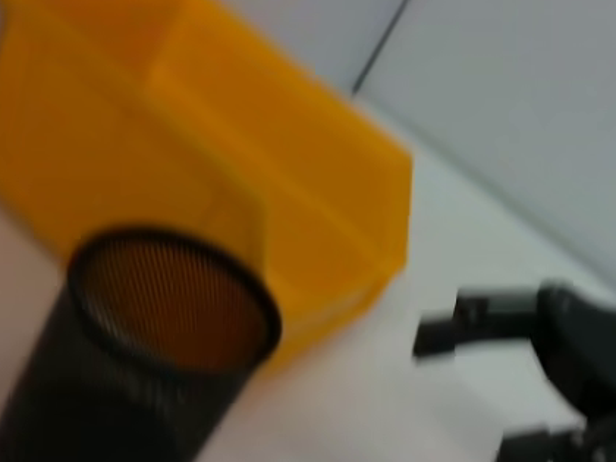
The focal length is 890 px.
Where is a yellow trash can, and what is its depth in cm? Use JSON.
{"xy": [140, 106], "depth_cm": 41.3}
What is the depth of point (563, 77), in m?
0.789
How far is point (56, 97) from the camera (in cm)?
44.0
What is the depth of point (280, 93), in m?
0.528
